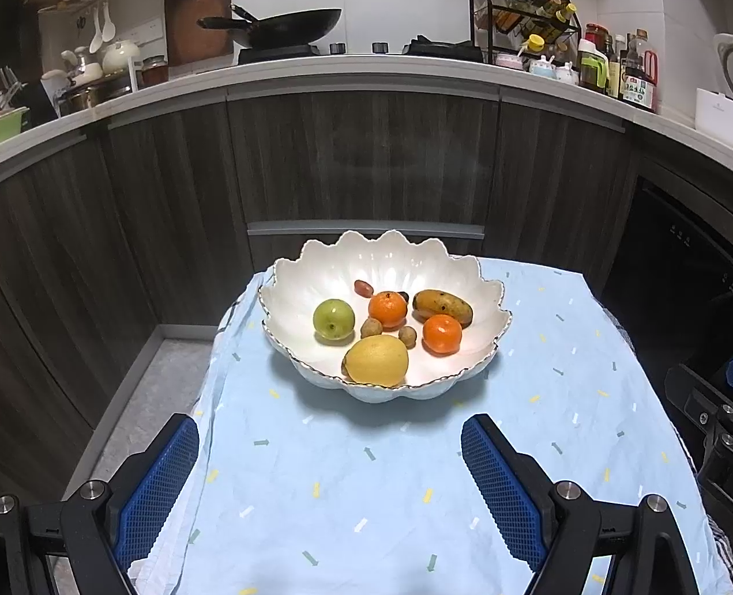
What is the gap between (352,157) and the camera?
0.731 m

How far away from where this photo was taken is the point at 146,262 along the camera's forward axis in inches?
34.68

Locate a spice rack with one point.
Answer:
[525, 15]

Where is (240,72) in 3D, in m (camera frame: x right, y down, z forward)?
(-0.243, -0.471, 0.587)

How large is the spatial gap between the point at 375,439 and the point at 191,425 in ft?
0.803

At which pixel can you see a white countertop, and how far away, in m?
(363, 66), 0.591 m

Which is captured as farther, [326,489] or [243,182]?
[243,182]

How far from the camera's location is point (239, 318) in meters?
0.440

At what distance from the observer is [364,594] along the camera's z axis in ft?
0.630

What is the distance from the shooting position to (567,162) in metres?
0.703

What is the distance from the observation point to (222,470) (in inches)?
10.67

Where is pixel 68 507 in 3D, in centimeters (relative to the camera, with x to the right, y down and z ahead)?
(-6.6, 4.7, 4.7)

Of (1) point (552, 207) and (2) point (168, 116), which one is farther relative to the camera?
(1) point (552, 207)

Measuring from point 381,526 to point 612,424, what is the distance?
28.0cm

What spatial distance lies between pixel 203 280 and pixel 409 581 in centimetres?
91.5

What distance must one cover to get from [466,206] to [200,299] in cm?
77.2

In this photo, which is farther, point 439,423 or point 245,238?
point 245,238

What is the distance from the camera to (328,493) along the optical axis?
0.265 metres

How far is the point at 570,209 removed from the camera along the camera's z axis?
773 mm

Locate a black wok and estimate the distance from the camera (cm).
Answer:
(288, 24), 69.0 cm
